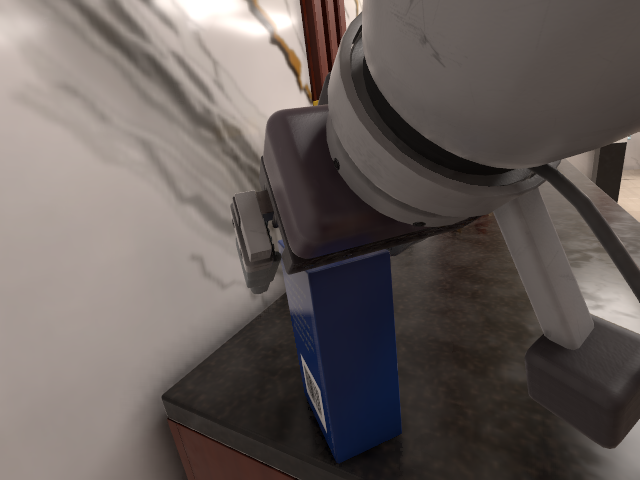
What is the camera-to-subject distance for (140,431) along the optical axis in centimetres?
33.2

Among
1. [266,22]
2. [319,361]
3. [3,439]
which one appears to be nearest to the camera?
[319,361]

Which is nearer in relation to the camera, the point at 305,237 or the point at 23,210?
the point at 305,237

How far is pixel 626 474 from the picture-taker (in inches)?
7.98

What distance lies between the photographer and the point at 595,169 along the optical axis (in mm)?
3042

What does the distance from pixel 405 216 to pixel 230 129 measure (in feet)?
1.248

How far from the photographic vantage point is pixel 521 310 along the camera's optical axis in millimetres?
380

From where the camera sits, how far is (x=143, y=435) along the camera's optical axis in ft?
1.099

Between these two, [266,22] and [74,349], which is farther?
[266,22]

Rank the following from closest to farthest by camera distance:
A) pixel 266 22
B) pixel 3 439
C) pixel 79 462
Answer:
pixel 3 439
pixel 79 462
pixel 266 22

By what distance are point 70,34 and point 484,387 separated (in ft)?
1.490

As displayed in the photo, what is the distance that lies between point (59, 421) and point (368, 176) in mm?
337

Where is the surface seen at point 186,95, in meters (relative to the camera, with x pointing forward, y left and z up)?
(0.364, 0.149, 0.161)

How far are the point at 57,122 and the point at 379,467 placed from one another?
35.8 cm

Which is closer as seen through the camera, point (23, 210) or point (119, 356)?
point (23, 210)

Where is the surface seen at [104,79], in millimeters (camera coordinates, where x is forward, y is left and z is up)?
(289, 191, 143)

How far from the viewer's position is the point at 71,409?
0.908ft

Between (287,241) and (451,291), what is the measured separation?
0.375 meters

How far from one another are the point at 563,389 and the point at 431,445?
189mm

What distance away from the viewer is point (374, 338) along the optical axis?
0.706 ft

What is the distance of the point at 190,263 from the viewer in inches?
14.86

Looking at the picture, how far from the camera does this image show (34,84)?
24.7cm

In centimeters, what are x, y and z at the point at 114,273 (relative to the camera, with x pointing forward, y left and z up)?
(30.3, 19.1, -3.1)
